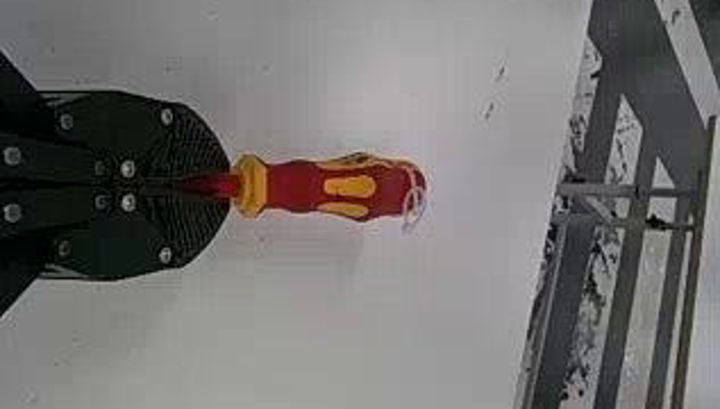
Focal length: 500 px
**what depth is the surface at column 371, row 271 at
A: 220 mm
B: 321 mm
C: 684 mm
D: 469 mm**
B: 321 mm

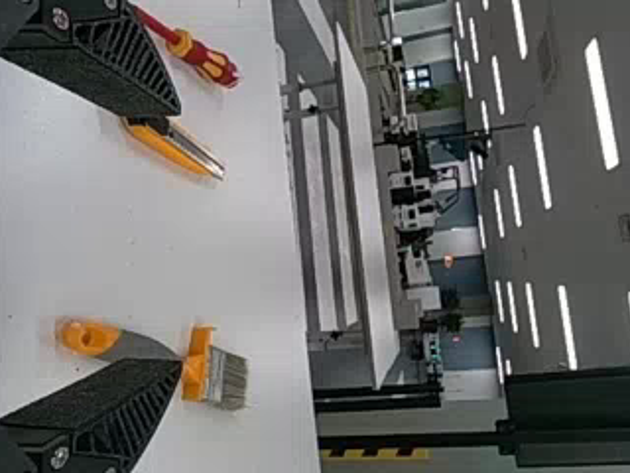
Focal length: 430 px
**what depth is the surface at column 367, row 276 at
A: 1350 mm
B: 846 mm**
A: 1350 mm

